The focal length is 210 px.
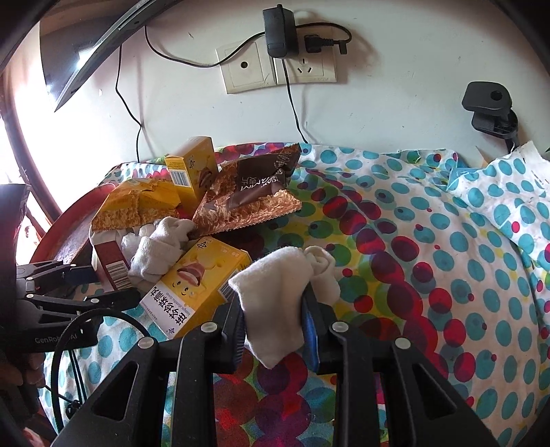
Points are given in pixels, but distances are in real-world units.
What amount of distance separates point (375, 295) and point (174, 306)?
14.6cm

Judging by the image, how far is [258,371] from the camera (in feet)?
0.393

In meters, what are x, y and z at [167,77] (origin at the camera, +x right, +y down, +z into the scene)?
(-0.198, -0.289, 0.275)

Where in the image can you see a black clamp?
(488, 107)

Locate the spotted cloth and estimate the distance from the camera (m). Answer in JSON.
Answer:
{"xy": [430, 275], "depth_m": 0.140}

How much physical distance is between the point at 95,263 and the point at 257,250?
167mm

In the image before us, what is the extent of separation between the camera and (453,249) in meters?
0.149

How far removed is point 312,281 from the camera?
0.122m

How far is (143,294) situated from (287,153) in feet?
0.670

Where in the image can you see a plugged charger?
(278,34)

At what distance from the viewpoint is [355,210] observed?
19.8 centimetres

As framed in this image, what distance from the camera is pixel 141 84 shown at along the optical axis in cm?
28.8

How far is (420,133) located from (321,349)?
1.065 feet

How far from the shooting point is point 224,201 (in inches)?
7.41

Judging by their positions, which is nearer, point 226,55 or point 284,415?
point 284,415

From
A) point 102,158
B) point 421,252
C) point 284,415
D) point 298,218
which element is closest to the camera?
point 284,415

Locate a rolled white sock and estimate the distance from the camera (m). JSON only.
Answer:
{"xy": [282, 296], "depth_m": 0.106}

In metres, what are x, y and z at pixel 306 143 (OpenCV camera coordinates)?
(0.049, -0.139, 0.305)

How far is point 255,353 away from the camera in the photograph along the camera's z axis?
0.347ft

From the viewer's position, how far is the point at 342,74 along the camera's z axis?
0.714 ft

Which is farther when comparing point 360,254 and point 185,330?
point 360,254
